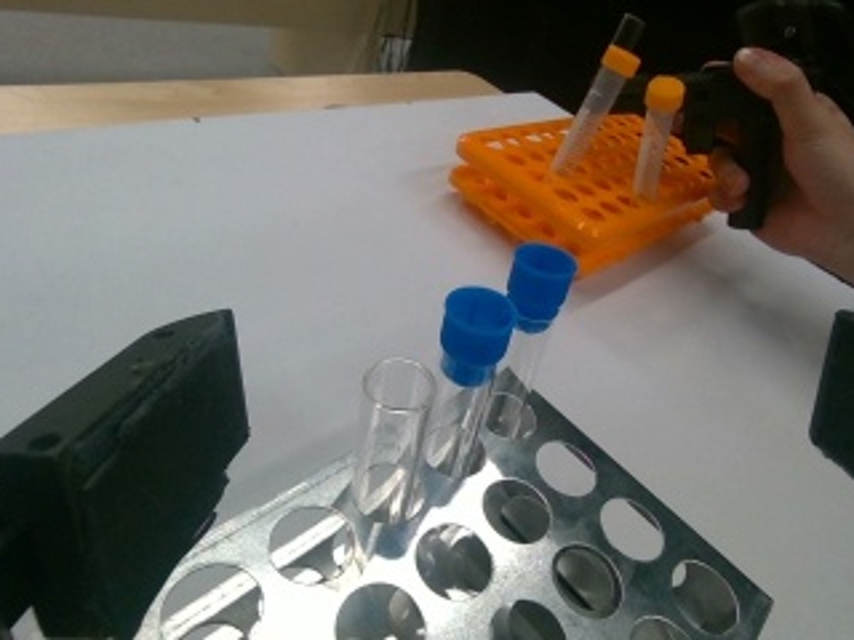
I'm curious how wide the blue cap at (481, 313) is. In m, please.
~0.014 meters
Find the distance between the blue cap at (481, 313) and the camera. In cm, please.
~12.9 centimeters
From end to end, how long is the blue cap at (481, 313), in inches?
~0.9 inches
